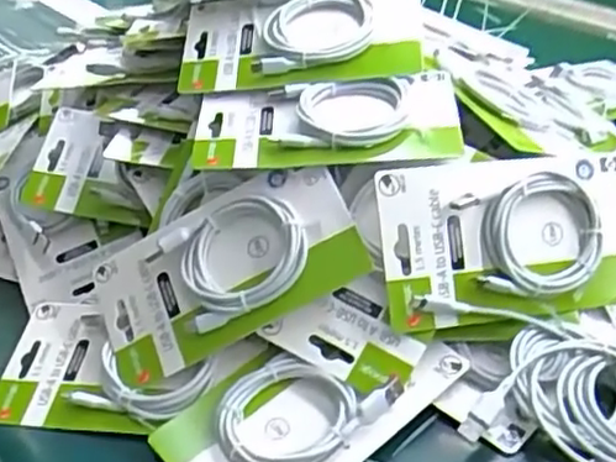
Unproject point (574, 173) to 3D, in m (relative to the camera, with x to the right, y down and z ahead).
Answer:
(0.173, -0.037, 0.512)

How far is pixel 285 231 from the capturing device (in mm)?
490

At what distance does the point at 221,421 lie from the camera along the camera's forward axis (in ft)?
1.505

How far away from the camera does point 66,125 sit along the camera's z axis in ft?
2.130

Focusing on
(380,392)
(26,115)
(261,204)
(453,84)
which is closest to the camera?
(380,392)

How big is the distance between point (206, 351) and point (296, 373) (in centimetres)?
5.9

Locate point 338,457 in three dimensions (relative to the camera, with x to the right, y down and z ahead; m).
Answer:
(0.018, 0.129, 0.445)

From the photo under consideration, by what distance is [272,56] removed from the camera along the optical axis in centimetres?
56.4

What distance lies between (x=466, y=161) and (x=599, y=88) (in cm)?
35.4

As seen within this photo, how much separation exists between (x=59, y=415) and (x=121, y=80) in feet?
0.921

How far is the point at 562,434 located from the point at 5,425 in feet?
1.124

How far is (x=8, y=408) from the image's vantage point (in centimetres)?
50.4

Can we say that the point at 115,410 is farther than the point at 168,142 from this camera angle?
No

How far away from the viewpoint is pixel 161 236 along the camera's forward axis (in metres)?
0.517

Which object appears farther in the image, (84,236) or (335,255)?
(84,236)

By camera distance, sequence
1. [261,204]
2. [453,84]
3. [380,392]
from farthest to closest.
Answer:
[453,84] → [261,204] → [380,392]

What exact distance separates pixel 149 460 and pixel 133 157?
0.790ft

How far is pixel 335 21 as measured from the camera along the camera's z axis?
0.586 meters

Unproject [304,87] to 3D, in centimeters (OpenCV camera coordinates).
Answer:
(-0.3, -10.1, 54.8)

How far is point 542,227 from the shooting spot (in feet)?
1.664

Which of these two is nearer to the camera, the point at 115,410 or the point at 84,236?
the point at 115,410

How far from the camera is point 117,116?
0.627 m

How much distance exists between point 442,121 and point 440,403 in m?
0.190
